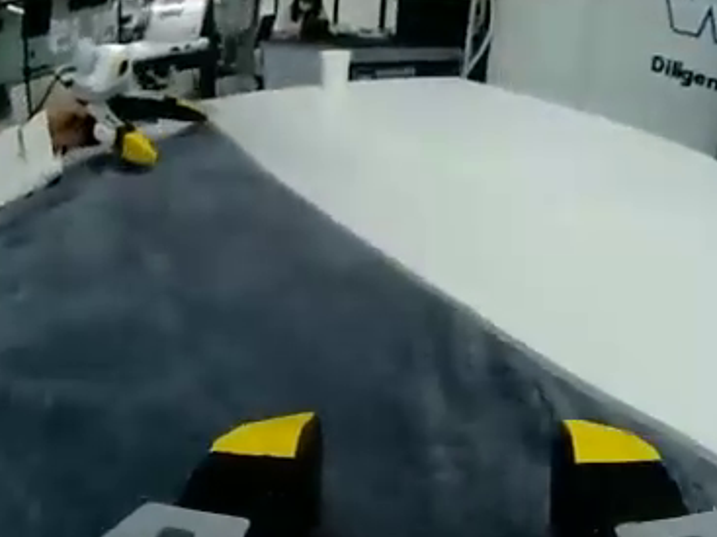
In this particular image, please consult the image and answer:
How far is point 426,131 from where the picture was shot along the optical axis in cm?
57.0

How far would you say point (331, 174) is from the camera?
0.416 meters

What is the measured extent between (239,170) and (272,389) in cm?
29.6

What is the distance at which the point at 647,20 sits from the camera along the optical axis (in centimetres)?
168.8

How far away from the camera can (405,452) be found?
159 mm

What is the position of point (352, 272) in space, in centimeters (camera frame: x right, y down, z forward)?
(-0.4, 0.3, 27.0)

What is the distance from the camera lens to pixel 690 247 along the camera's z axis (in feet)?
0.993

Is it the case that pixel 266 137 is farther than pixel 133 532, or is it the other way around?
pixel 266 137

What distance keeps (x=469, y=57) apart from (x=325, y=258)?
9.265ft

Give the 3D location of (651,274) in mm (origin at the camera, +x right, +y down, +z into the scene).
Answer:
(229, 9, 267)

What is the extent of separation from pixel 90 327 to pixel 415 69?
274.7cm

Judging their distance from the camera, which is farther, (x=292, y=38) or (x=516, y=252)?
(x=292, y=38)

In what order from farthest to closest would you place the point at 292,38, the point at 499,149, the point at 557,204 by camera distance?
the point at 292,38 > the point at 499,149 > the point at 557,204

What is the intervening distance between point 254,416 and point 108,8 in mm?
6932

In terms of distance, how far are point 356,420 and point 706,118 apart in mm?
2625

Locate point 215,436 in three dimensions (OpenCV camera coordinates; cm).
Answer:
(-6.4, 7.4, 16.4)

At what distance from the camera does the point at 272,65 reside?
2.798 metres

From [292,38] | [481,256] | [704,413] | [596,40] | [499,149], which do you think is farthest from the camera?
[292,38]

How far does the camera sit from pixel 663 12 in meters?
1.587

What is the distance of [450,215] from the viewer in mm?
344

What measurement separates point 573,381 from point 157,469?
0.664 feet

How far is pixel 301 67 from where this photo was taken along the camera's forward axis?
8.261 ft

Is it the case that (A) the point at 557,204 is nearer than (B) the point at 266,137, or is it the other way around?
(A) the point at 557,204
